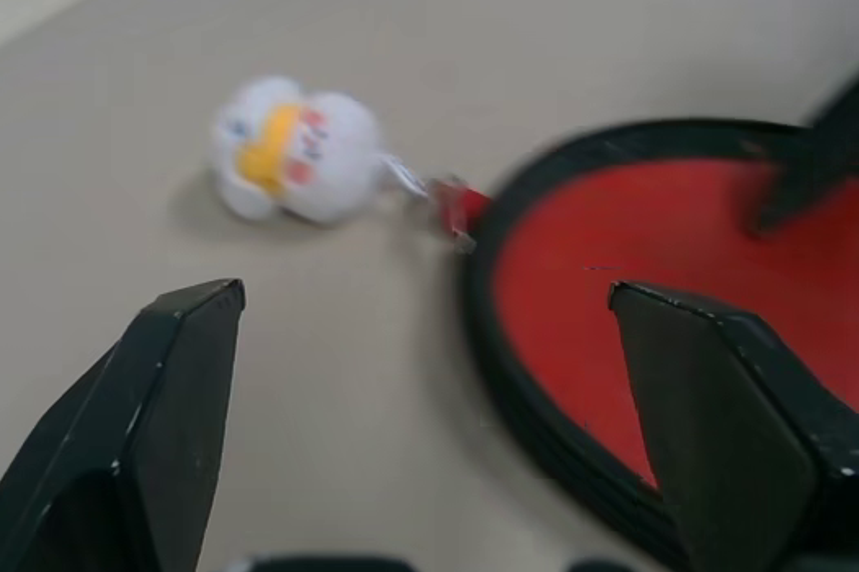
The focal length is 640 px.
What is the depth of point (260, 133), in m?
0.23
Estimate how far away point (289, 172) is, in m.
0.23
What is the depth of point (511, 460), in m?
0.18
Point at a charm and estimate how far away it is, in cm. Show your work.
Pixel: (291, 149)
Endpoints: (341, 220), (359, 104)
Apparent span = √((359 − 341)² + (220 − 104)²) = 117 px
True span ≈ 4.5 cm
Distance = focal length × true span / apparent span = 640 × 4.5 / 117 = 24.6 cm
